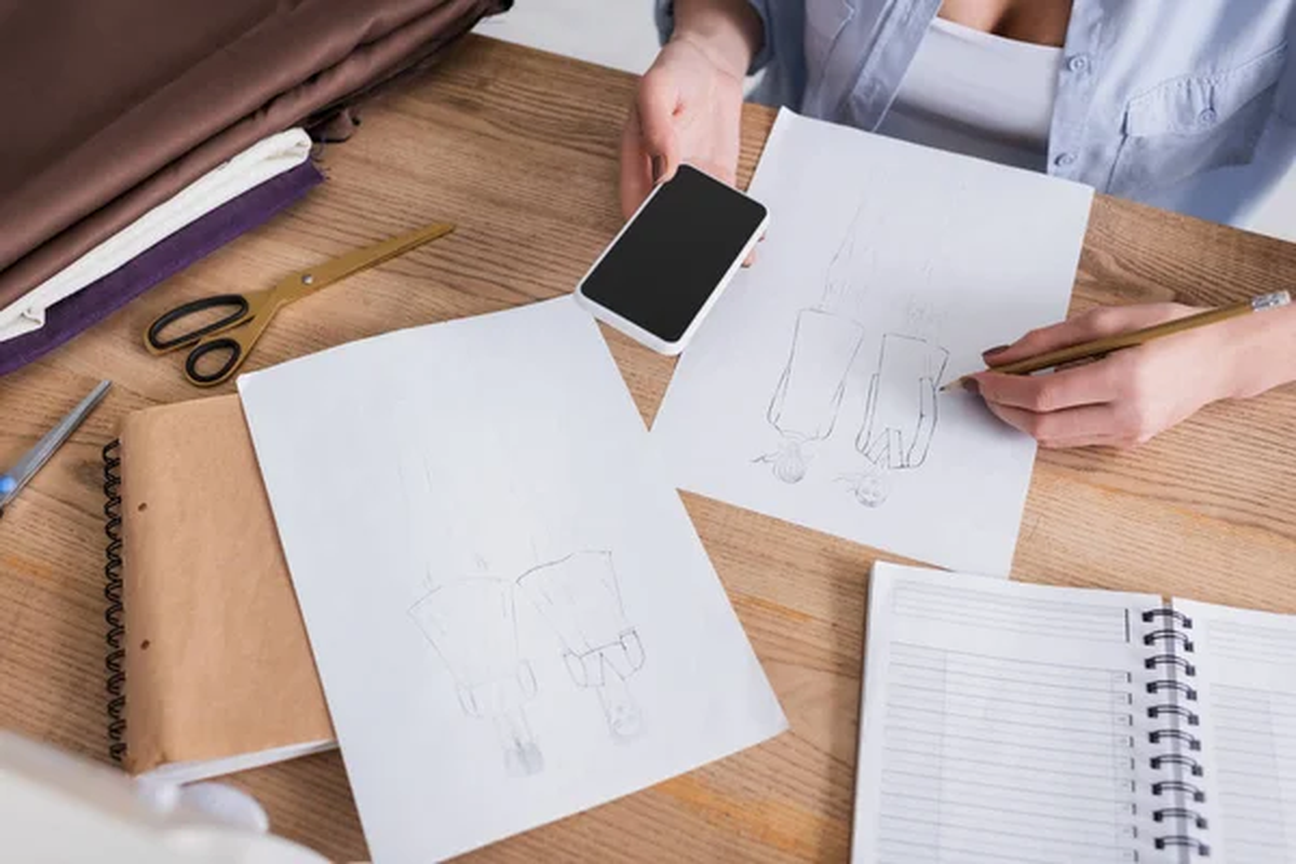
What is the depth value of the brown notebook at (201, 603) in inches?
37.6
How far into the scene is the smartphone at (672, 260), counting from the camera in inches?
40.7
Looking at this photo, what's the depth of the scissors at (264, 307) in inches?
42.1
